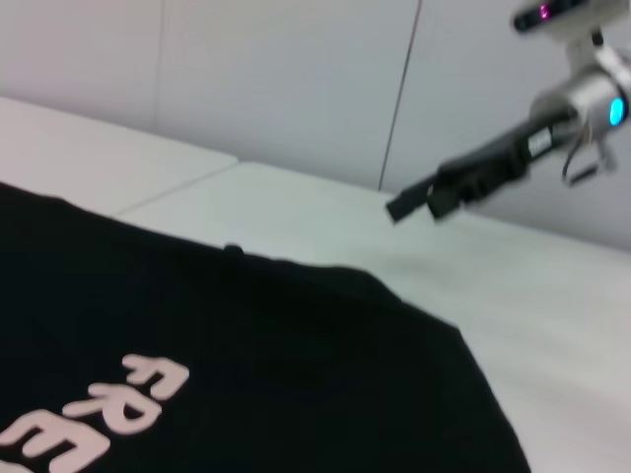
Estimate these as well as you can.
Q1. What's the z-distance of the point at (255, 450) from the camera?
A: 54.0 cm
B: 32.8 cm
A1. B

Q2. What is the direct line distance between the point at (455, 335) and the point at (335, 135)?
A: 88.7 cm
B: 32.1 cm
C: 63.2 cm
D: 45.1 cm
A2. D

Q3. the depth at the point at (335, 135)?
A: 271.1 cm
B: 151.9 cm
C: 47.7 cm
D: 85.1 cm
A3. D

